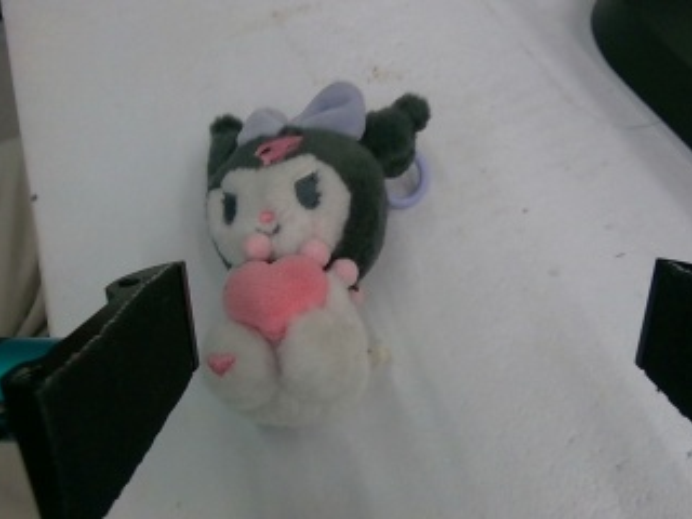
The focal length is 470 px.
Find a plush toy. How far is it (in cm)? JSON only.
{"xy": [299, 169], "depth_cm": 15.0}
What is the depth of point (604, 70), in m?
0.262
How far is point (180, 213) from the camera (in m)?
0.204
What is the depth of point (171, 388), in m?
0.084
